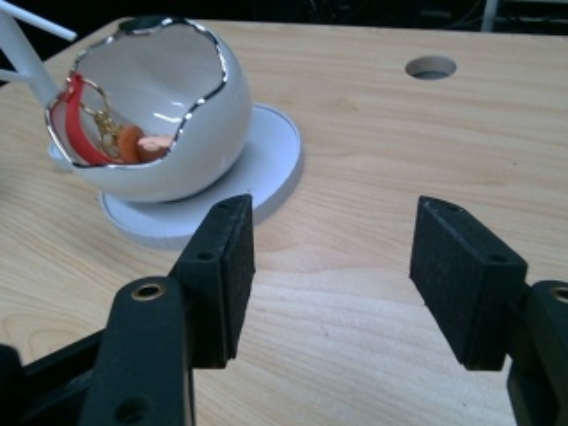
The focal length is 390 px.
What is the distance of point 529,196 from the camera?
0.250 m

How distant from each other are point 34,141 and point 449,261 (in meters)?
0.468

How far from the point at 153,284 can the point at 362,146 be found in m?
0.270

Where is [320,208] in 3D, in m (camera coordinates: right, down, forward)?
(0.027, -0.003, 0.279)

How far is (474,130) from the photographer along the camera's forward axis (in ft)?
1.000

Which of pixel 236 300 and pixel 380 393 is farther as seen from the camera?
pixel 380 393

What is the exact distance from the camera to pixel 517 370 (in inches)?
2.66

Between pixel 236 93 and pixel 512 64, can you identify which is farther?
pixel 512 64

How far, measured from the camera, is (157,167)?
0.236 m

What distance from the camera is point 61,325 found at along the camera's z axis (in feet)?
0.828

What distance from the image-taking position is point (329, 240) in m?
0.257

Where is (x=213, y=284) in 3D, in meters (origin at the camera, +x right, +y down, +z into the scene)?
(-0.013, 0.014, 0.074)

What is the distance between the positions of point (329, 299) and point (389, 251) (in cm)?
5.0

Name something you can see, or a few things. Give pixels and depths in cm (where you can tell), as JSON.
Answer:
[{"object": "white stand", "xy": [268, 164], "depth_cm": 30.2}, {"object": "white egg-shaped bowl", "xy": [197, 146], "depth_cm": 23.9}, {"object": "gold chain", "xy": [103, 123]}]

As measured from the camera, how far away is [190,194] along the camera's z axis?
0.276 meters

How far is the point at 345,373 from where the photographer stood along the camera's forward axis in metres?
0.196

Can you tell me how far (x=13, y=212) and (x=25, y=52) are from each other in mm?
134

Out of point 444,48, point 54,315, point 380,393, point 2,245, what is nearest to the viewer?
point 380,393
